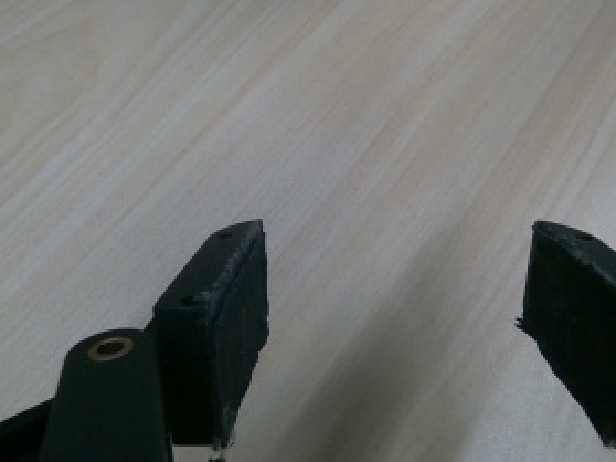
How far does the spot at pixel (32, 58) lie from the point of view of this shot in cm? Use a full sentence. The camera is separated from the spot at pixel (32, 58) by 17.2 cm.
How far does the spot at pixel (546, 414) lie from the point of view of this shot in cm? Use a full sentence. The camera is separated from the spot at pixel (546, 414) by 12.7 cm.
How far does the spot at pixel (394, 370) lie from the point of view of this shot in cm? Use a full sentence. The camera is separated from the spot at pixel (394, 370) by 13.3 cm.
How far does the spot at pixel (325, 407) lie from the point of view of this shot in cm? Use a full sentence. The camera is separated from the spot at pixel (325, 407) by 13.0 cm.
